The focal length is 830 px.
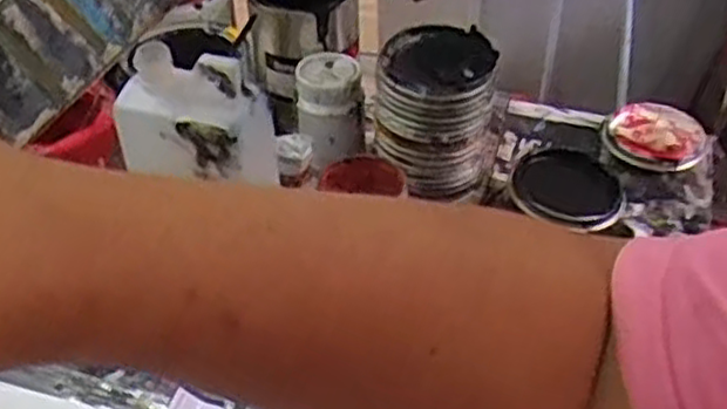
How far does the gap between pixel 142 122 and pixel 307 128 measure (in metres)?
0.24

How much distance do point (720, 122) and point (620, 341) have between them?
1.77m

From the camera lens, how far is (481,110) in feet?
2.35

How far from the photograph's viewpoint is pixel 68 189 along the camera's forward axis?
0.561ft

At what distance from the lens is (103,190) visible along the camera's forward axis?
0.18 metres

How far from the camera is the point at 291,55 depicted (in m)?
0.80

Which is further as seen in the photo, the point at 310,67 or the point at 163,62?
the point at 310,67

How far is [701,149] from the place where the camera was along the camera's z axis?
858 mm

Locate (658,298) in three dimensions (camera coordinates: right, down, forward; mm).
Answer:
(102, 32, 282)

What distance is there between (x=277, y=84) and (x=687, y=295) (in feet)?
2.01

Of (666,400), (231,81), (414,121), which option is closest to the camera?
(666,400)

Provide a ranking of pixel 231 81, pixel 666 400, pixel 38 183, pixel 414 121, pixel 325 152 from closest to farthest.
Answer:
pixel 38 183 < pixel 666 400 < pixel 231 81 < pixel 414 121 < pixel 325 152

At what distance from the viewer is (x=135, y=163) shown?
590 millimetres

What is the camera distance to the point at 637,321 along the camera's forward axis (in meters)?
0.28

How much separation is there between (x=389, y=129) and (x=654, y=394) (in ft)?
1.57

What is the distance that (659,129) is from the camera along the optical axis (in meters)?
0.87

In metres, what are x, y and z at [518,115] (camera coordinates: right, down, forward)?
(0.171, -0.098, 0.903)

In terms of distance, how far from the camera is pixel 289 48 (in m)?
0.80

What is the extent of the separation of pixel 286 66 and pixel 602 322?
58.0 centimetres

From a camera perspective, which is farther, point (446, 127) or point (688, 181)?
point (688, 181)

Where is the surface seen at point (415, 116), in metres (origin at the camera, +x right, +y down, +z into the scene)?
(0.045, -0.075, 0.708)

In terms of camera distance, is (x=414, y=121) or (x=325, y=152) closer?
(x=414, y=121)

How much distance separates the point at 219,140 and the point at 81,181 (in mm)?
383
